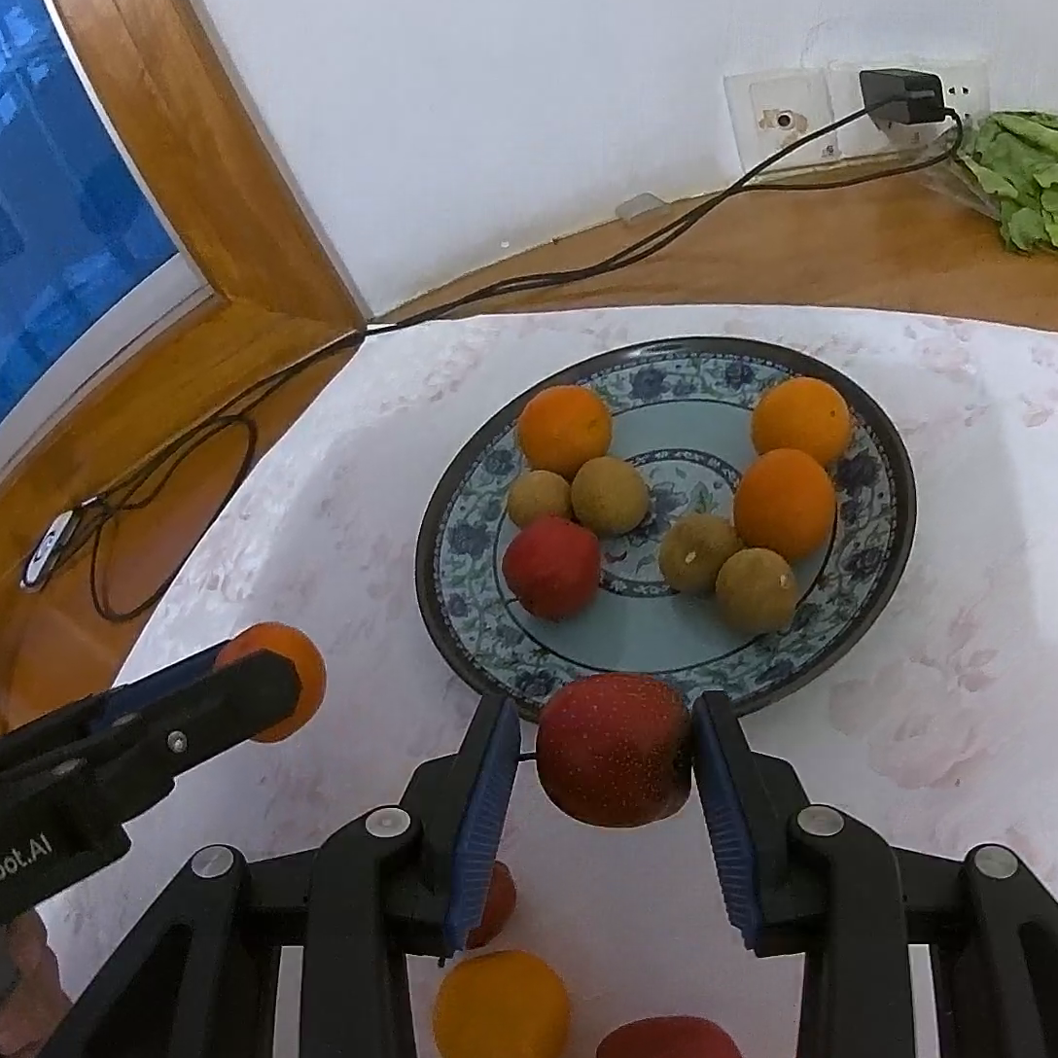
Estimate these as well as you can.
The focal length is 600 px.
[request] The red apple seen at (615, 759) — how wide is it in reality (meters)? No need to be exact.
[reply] Best guess: 0.03 meters.
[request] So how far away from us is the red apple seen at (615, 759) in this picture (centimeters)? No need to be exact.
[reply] Depth: 10 centimeters.
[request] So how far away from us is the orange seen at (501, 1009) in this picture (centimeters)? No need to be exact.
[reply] The orange seen at (501, 1009) sits about 11 centimeters away.
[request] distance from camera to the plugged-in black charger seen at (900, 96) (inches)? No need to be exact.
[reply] Somewhere near 12 inches.
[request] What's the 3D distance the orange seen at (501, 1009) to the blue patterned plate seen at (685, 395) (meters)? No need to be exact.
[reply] Roughly 0.23 meters.
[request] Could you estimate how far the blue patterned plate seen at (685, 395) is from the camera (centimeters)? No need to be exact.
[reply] About 25 centimeters from the camera.
